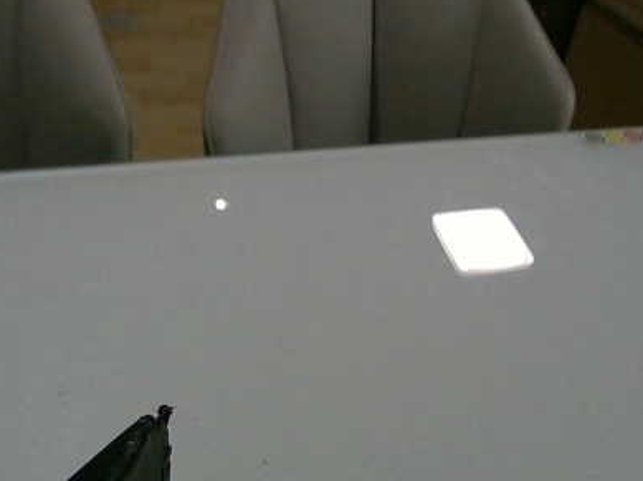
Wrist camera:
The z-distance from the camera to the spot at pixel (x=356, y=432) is 443 mm.
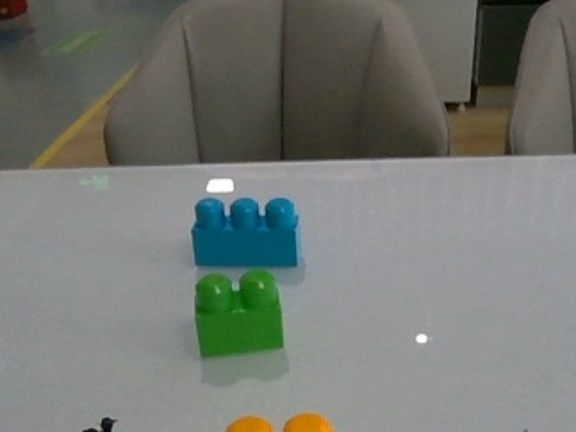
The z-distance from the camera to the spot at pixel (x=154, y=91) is 1024 mm.
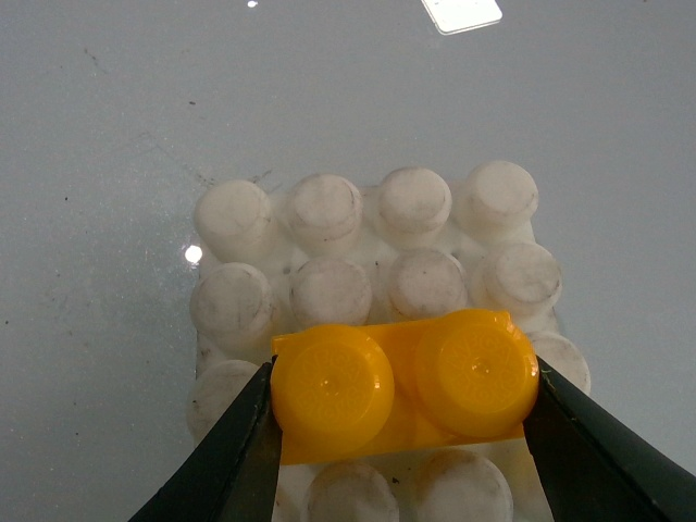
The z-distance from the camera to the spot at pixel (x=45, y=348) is 155 mm.
